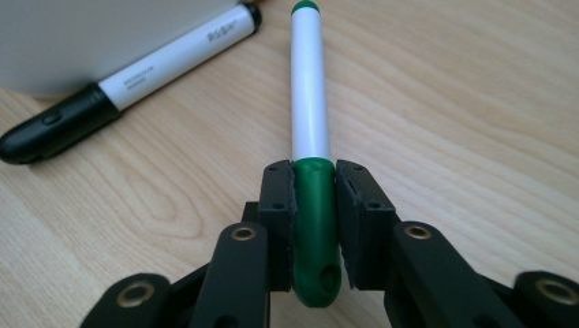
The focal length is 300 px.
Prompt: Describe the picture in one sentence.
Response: A black gripper holds a green-capped white marker above a light wood-grain table, with a black-capped marker lying beside a smooth white object.

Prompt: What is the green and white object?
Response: a marker pen

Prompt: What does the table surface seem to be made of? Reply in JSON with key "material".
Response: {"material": "wood"}

Prompt: Now determine: pixel (348,56) or pixel (167,207), which is farther from the camera?
Response: The farther one is pixel (348,56).

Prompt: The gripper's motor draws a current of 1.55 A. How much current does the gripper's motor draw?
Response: 1.55 A

